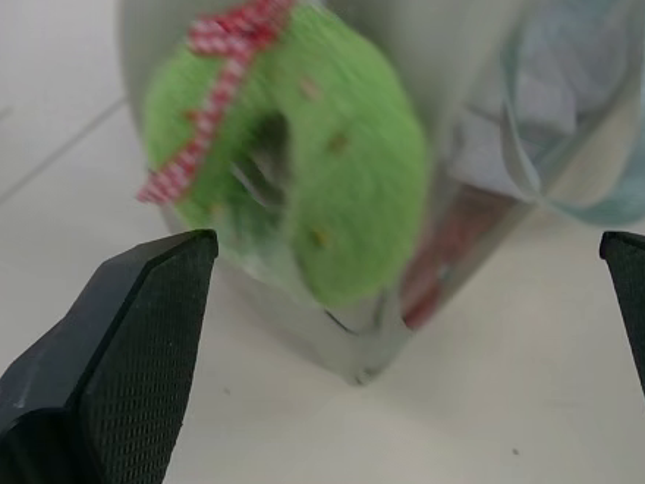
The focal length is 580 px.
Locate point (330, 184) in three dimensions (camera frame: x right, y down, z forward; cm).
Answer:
(0.2, -1.1, 10.8)

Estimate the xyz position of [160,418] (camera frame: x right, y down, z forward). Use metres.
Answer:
(-0.021, 0.023, 0.079)

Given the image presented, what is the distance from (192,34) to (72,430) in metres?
0.081

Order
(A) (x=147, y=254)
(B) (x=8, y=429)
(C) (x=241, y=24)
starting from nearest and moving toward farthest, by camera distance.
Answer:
1. (B) (x=8, y=429)
2. (A) (x=147, y=254)
3. (C) (x=241, y=24)

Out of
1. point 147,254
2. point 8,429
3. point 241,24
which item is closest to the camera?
point 8,429

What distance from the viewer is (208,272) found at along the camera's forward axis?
10.3 cm

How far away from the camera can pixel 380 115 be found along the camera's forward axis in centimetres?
10.3

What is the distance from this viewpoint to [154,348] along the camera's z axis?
3.08 inches

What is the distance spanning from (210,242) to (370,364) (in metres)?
0.120

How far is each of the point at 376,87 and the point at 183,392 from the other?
0.061m

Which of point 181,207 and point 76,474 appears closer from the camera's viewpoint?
point 76,474

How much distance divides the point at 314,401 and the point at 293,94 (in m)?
0.133

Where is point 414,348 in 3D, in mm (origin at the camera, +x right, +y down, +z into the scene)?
(35, 40, 217)

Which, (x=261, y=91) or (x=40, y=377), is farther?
(x=261, y=91)

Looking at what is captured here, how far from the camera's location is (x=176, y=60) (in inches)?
4.65

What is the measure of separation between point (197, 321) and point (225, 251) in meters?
0.037

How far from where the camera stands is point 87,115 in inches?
11.35

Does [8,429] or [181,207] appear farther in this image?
[181,207]

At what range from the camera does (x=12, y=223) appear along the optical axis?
0.258 meters

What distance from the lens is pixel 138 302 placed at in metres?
0.074

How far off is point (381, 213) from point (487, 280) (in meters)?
0.132

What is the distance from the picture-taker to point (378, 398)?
210 mm

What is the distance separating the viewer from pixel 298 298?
4.96 inches
